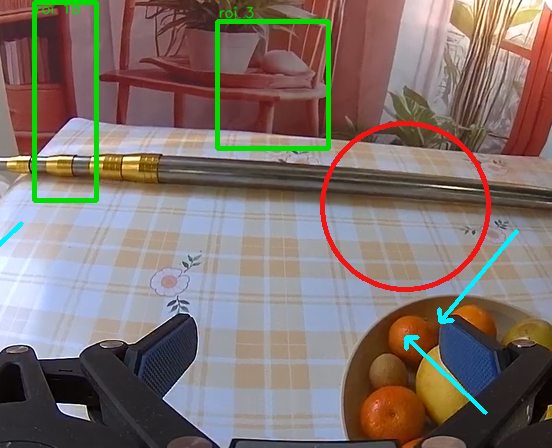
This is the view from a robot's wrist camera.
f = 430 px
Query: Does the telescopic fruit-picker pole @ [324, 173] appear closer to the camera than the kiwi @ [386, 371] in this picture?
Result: nope
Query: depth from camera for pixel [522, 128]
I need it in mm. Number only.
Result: 798
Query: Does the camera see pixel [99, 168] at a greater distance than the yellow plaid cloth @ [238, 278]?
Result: yep
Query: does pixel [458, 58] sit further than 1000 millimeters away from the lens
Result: nope
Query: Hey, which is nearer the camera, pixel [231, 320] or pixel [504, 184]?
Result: pixel [231, 320]
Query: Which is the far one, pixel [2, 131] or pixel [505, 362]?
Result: pixel [2, 131]
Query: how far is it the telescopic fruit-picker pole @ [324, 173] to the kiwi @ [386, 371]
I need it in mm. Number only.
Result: 234
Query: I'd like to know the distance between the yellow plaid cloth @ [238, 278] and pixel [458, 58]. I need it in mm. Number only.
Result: 659
